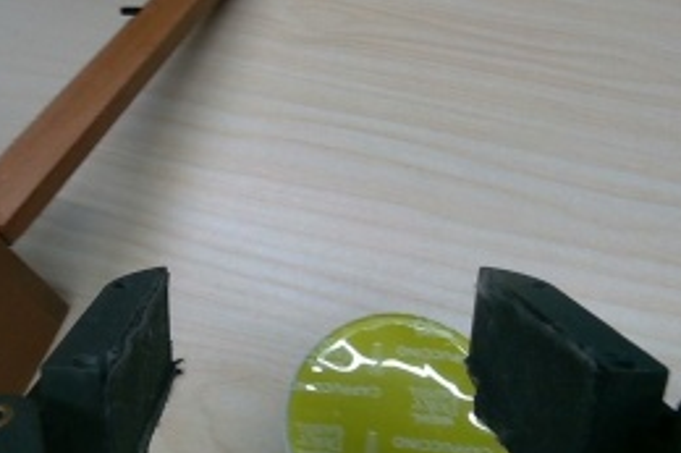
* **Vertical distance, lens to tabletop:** 0.17 metres.
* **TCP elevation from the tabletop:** 0.07 metres.
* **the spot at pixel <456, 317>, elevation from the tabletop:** 0.00 metres.
